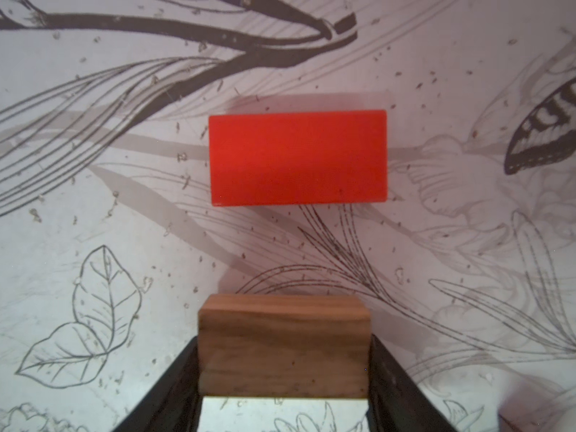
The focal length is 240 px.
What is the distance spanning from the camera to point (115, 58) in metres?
0.09

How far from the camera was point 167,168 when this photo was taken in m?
0.10

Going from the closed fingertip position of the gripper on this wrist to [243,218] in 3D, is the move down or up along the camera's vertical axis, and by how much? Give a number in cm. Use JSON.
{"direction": "up", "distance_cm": 4.8}

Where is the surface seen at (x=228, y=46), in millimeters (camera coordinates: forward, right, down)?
(94, -23, -62)

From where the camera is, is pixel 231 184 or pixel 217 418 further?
pixel 217 418

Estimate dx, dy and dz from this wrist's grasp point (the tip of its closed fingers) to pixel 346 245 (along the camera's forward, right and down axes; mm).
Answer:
(3, 25, -38)

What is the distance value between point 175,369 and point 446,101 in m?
0.13

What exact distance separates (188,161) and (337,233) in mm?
66

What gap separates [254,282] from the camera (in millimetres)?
101

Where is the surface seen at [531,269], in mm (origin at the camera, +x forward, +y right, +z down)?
(102, 100, 20)

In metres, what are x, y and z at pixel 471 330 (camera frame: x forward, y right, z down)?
(0.103, 0.076, 0.044)

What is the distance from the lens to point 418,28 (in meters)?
0.09

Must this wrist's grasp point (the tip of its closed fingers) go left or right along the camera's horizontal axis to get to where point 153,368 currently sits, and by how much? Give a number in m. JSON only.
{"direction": "left", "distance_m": 0.056}

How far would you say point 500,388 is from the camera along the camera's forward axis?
10.5 centimetres

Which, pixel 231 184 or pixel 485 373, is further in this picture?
pixel 485 373

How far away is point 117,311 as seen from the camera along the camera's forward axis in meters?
0.10

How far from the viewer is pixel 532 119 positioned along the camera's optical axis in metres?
0.10

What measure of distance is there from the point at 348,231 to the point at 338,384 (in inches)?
1.99

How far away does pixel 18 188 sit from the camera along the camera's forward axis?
9.8 cm

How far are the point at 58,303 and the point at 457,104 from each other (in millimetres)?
181

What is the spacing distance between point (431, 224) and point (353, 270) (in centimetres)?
3.6

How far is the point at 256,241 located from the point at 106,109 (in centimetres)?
7.8

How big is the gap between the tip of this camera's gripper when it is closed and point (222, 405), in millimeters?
39

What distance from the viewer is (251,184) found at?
0.08 meters
